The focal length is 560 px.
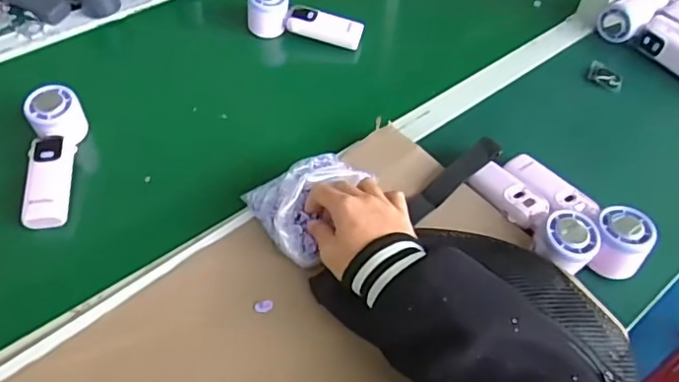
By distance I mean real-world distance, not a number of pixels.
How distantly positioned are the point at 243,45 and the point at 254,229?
463 millimetres

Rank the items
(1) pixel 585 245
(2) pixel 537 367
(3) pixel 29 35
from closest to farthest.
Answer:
(2) pixel 537 367 < (1) pixel 585 245 < (3) pixel 29 35

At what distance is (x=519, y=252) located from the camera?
0.55m

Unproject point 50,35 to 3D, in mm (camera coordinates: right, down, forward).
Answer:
(-405, -217, 768)

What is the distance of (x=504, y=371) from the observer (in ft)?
1.44

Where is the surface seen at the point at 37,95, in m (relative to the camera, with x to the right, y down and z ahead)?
(-0.342, -0.109, 0.626)

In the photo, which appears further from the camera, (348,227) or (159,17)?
(159,17)

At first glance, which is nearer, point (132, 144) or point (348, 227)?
point (348, 227)

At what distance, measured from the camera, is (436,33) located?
1.16 m

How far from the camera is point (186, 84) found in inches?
36.74

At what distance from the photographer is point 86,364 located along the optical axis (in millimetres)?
495

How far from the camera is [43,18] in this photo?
772 mm

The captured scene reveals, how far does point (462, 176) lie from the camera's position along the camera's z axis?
0.62 m

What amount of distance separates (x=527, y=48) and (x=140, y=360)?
2.100 feet

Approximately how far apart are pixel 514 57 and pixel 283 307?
0.49m

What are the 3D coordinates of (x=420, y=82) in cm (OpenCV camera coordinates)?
(17.8, -23.9, 122.7)

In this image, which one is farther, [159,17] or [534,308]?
[159,17]

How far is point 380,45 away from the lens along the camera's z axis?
1.24 m

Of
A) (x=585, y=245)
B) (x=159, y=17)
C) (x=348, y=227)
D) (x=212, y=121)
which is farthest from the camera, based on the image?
(x=212, y=121)

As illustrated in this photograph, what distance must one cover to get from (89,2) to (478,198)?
0.59 m

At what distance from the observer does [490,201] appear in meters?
0.61

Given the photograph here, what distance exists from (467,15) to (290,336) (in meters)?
0.81

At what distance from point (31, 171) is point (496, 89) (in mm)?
575
